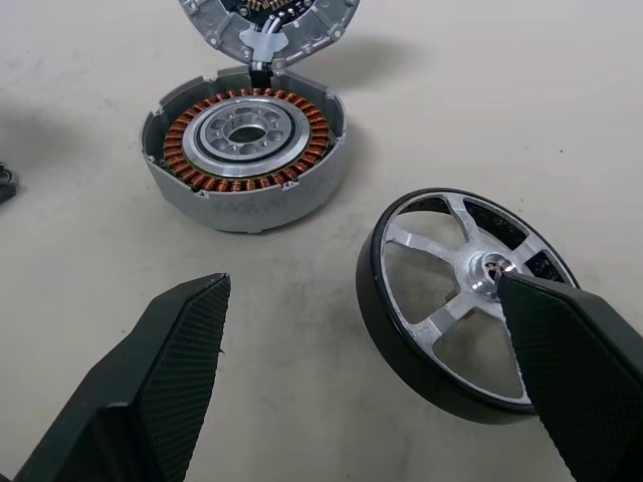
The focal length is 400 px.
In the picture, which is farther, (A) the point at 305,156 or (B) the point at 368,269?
(A) the point at 305,156

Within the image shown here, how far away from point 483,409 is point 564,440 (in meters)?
0.040

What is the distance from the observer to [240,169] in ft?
0.555

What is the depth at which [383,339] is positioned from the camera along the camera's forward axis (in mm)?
122

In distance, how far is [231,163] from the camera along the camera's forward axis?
17.3 cm

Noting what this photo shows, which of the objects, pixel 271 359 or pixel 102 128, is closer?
pixel 271 359

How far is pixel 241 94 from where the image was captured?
0.669 ft

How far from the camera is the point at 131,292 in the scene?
0.158 metres

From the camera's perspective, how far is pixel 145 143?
17.3 centimetres

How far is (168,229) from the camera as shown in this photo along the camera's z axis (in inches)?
7.04

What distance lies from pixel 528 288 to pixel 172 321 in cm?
7.4

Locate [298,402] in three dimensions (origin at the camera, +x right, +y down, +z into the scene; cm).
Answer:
(-0.6, 5.4, 13.3)

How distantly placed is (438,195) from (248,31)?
12.7 centimetres

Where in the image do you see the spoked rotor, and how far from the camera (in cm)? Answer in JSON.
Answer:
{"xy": [466, 301], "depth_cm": 12.8}

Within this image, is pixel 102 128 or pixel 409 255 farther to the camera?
pixel 102 128

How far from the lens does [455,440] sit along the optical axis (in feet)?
0.409

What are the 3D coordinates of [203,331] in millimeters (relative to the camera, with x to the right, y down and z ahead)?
(-24, 19, 82)
